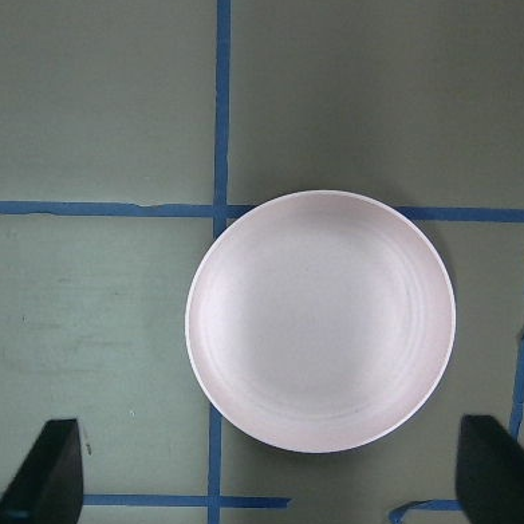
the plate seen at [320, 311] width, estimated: 196 mm
